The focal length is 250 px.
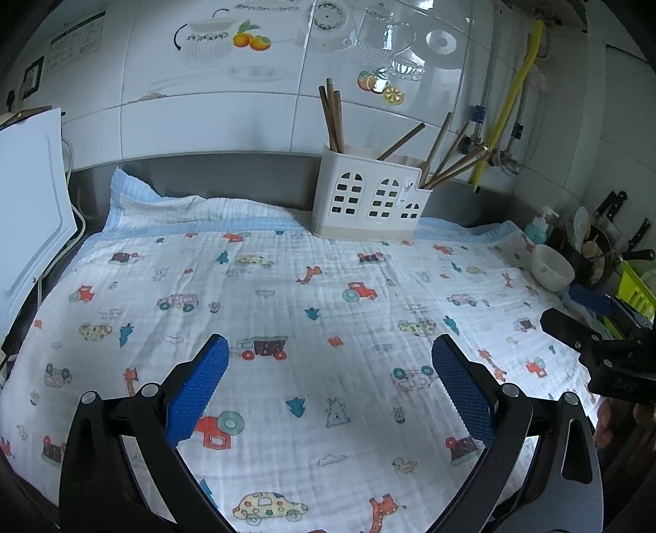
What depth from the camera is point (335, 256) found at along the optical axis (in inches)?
14.56

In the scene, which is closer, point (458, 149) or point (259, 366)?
point (259, 366)

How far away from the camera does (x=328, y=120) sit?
285 mm

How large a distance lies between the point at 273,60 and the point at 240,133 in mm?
141

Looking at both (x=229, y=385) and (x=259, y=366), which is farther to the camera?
(x=259, y=366)

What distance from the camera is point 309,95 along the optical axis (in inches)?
14.21

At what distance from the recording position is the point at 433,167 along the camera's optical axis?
50.4cm

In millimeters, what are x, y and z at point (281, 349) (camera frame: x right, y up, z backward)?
(-46, -80, -227)

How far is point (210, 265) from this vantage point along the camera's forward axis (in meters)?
0.30

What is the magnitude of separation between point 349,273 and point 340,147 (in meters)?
0.17

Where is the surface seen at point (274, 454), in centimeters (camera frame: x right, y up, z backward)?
(-4.1, -14.0, -14.6)

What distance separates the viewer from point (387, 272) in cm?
35.7

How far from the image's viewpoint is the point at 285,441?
0.16 m

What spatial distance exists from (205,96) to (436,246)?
50.0cm

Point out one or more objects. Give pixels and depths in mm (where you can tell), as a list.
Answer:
- white utensil holder (369, 197): 373 mm
- white appliance (29, 213)
- printed cloth (287, 312): 267 mm
- white bowl (552, 267)

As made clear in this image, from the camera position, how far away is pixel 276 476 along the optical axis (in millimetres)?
131

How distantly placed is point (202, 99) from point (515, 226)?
2.371 feet

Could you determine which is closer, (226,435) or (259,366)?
(226,435)
